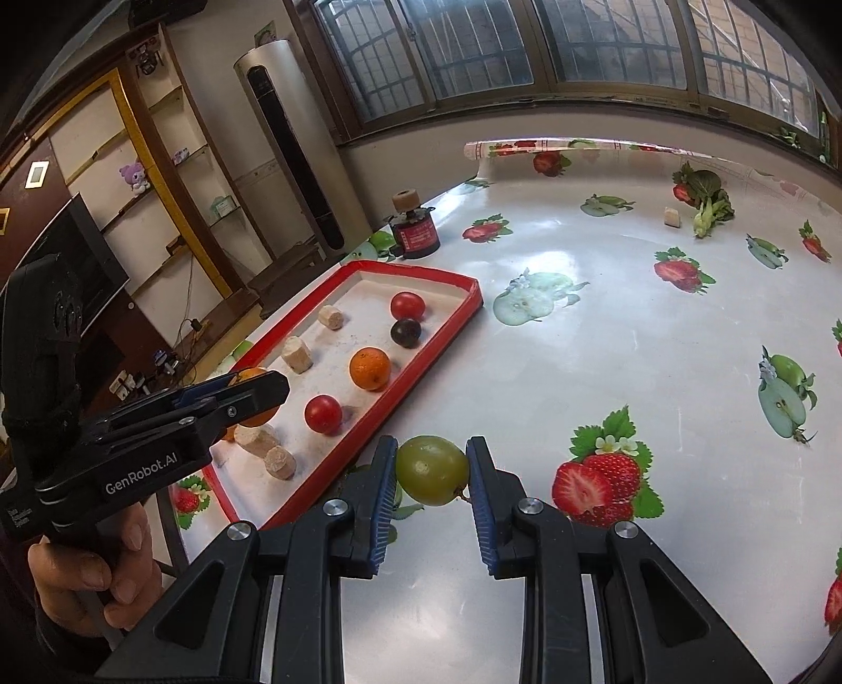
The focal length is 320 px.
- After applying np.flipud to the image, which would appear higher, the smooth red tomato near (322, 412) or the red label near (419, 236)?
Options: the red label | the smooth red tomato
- the smooth red tomato
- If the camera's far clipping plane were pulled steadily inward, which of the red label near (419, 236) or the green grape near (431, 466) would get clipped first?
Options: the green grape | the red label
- the red label
